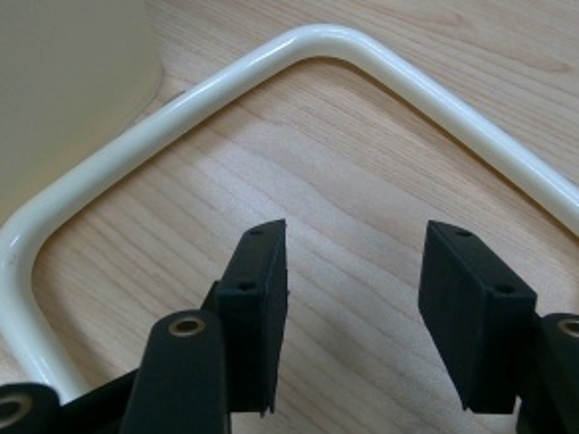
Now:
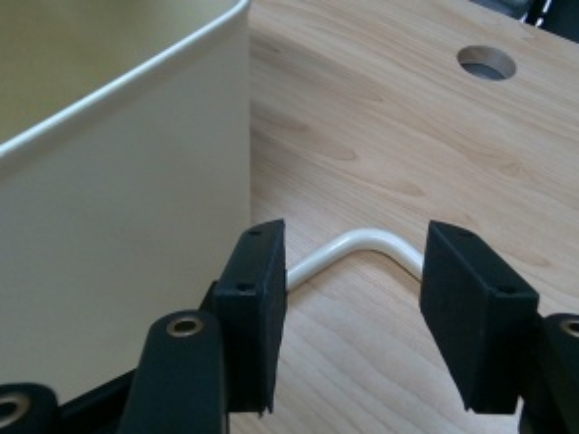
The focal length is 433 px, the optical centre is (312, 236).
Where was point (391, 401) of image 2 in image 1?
[357, 245]
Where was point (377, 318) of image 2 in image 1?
[337, 144]
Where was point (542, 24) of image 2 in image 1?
out of view
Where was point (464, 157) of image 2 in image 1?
out of view
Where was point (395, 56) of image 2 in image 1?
out of view
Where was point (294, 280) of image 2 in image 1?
[217, 97]
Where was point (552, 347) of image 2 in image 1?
on the gripper
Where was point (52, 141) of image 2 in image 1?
out of view
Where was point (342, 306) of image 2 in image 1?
[288, 132]
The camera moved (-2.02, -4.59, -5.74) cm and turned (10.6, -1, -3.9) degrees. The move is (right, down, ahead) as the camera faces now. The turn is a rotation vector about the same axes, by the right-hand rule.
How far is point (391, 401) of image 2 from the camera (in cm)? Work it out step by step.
Same point in image 1: (357, 245)
Lens distortion: small
With the camera's turn undone = (357, 245) rotated by (-10.6, 1, 3.9) degrees = (362, 330)
Shift in y = 330 - 401 = -71 px
Pixels from centre = 330 - 236 = 94 px
Depth = (focal length × move down - pixels from centre × move ahead) / shift = (433 × (-4.59) - 94 × (-5.74)) / (-71) = (-1987.47 - (-539.56)) / (-71) = -1447.91 / (-71) = 20.4 cm
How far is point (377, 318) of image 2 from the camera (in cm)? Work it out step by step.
Same point in image 1: (337, 144)
Lens distortion: small
With the camera's turn undone = (337, 144) rotated by (-10.6, 1, 3.9) degrees = (347, 227)
Shift in y = 227 - 318 = -91 px
Pixels from centre = 227 - 236 = -9 px
Depth = (focal length × move down - pixels from centre × move ahead) / shift = (433 × (-4.59) - (-9) × (-5.74)) / (-91) = (-1987.47 - 51.66) / (-91) = -2039.13 / (-91) = 22.4 cm
